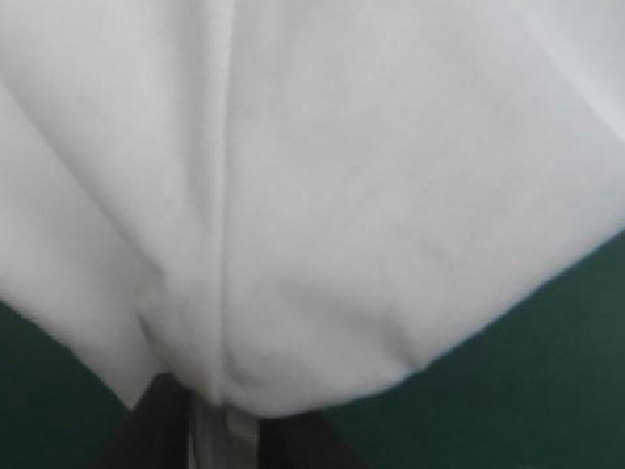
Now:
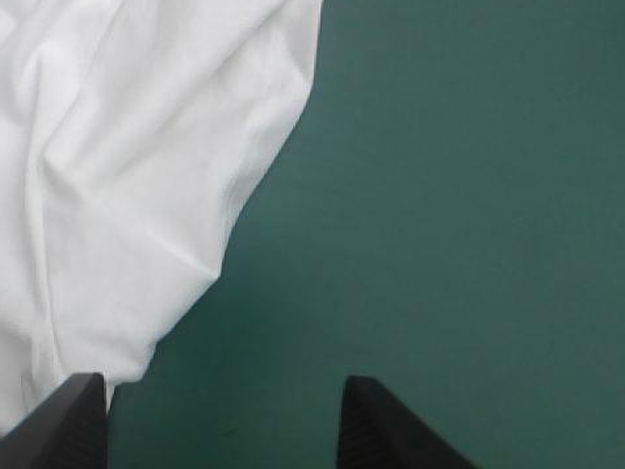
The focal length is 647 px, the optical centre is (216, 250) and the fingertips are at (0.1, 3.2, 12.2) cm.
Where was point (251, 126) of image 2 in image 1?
out of view
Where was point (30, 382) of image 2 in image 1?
[154, 343]
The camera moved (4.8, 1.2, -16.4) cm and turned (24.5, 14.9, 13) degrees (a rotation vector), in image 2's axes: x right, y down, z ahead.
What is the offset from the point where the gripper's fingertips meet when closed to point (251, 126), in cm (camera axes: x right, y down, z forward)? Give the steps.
Same point in image 1: out of view, so can't triangulate
Estimated depth ≈ 28.3 cm
Right of the camera = (x − centre x) × depth / focal length = (251 − 216) × 28.3 / 647 = 1.5 cm
Down from the camera = (y − centre y) × depth / focal length = (126 − 250) × 28.3 / 647 = -5.4 cm
From the fingertips = (right, down, depth) − fingertips = (1.5, -5.4, 28.3) − (0.1, 3.2, 12.2) = (1.4, -8.6, 16.1) cm
Is that point where the fingertips would close? no
